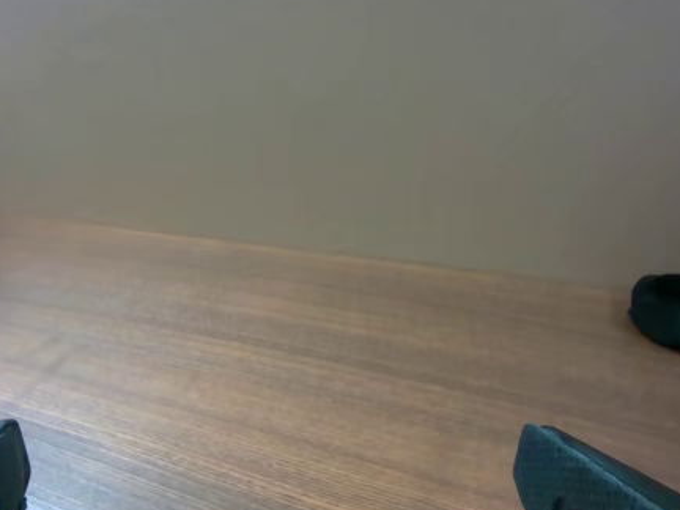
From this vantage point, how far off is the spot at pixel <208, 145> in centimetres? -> 65.5 centimetres
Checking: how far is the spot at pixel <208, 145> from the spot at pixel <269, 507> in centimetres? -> 47.6 centimetres
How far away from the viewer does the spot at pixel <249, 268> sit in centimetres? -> 62.8 centimetres
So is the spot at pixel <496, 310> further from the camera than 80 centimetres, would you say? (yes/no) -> no
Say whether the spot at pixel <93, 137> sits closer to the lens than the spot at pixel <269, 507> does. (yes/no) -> no
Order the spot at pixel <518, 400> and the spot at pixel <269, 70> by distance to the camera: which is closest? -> the spot at pixel <518, 400>
